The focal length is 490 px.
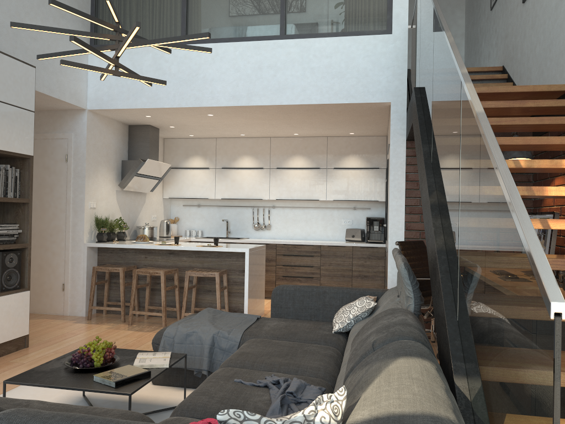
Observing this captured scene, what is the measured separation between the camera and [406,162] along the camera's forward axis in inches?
197

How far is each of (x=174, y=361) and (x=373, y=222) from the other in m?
4.55

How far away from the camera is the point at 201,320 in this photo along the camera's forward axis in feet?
11.4

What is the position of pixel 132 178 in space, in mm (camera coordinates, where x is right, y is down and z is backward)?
(-1947, -441, -6358)

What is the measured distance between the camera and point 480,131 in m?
1.48

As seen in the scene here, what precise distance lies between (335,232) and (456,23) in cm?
458

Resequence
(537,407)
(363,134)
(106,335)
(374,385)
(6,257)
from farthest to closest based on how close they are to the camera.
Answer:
(363,134) → (106,335) → (6,257) → (374,385) → (537,407)

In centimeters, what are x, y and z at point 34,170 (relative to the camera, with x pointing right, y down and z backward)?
(-294, -49, -581)

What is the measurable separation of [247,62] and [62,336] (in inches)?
133

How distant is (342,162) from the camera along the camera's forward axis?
7.18 metres

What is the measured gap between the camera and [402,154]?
16.4 ft

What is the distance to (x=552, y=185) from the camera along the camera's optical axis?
4.23 meters

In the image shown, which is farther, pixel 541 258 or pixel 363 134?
pixel 363 134

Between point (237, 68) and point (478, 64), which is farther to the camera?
point (478, 64)

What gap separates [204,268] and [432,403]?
182 inches

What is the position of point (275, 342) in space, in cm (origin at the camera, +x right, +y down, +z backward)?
(-4, 82, -307)

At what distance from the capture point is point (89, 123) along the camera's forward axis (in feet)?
18.8

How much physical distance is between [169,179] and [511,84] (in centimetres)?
497

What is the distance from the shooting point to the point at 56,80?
5.14m

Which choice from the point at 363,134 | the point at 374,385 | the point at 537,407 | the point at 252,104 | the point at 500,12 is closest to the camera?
the point at 537,407

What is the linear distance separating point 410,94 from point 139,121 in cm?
341

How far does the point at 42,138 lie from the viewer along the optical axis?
5.79 metres

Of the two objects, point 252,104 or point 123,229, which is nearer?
point 252,104
